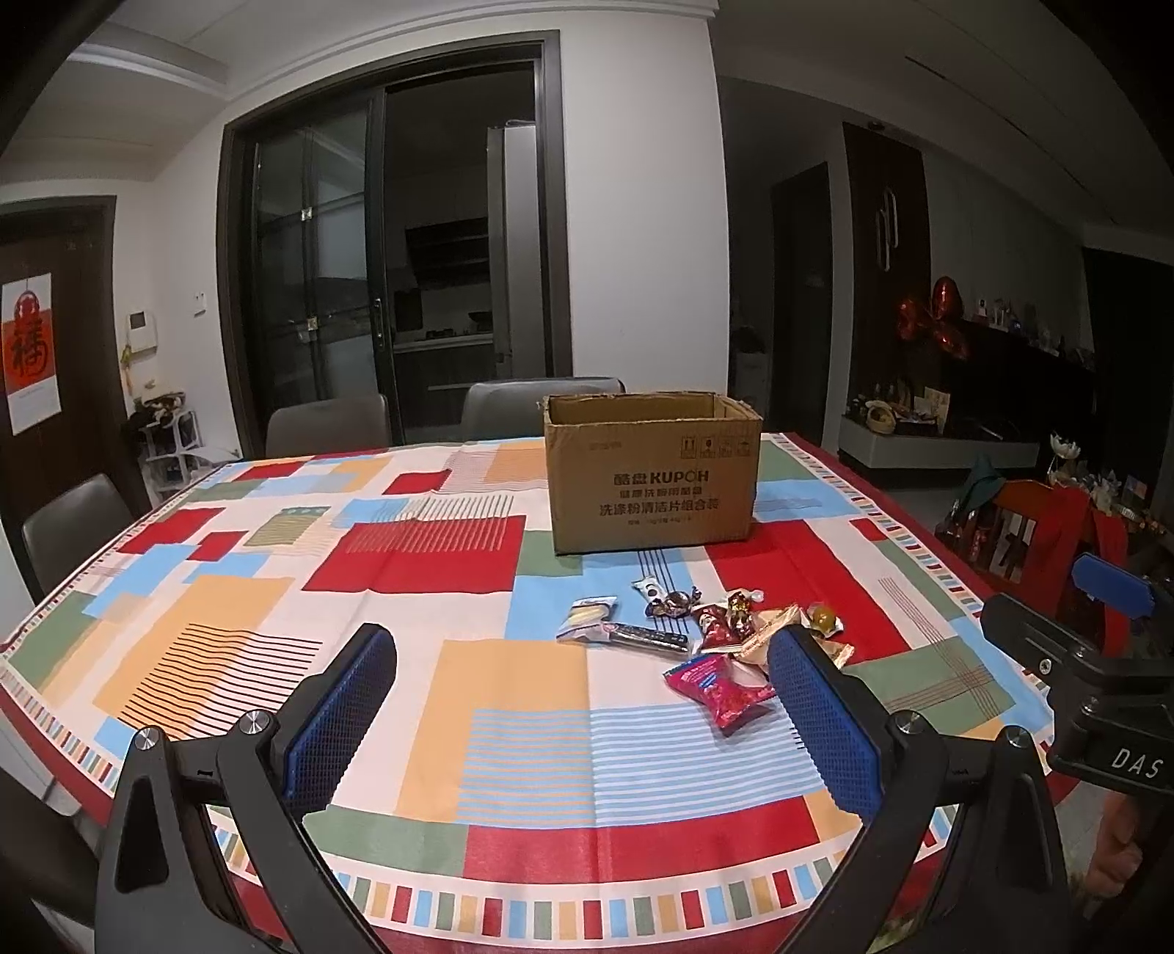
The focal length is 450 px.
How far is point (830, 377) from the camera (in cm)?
257.1
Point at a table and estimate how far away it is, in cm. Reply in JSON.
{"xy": [221, 588], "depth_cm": 43.4}
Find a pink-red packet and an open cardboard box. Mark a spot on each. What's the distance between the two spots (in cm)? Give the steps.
Pink-red packet: at (720, 690), depth: about 28.0 cm
Open cardboard box: at (651, 474), depth: about 46.3 cm
Gap across the image: about 15.9 cm
Depth gap = 46.3 - 28.0 = 18.3 cm
Total distance = sqrt(gap across the image^2 + depth gap^2) = sqrt(15.9^2 + 18.3^2) = 24.2 cm
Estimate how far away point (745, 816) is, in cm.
21.2
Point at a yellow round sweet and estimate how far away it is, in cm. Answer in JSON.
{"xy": [822, 618], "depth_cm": 35.7}
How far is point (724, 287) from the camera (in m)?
1.467
